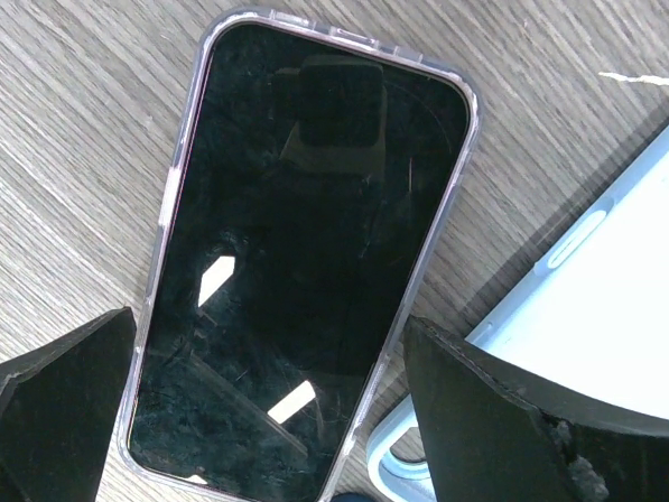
How far are the gripper fingertips from the phone case at (337, 38)? Roughly is fine. approx. 8 centimetres
